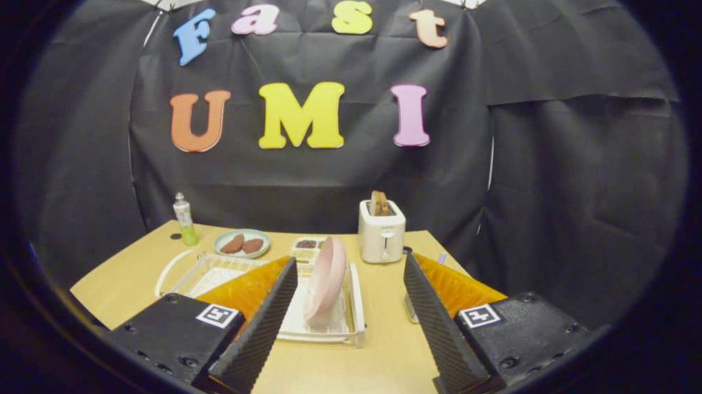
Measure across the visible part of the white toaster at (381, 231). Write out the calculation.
Real size: about 13.6 cm
Opposite edges: (358, 231), (404, 231)
Apparent size = 404 - 358 = 46 px
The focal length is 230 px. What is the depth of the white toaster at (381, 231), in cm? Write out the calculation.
Depth = focal length * real size / apparent size = 230 * 13.6 / 46 = 68.0 cm
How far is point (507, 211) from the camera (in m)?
0.84
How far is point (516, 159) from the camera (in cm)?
80.2
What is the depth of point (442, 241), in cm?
103.1
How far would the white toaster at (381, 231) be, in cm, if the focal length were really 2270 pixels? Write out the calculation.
Depth = focal length * real size / apparent size = 2270 * 13.6 / 46 = 671.1 cm
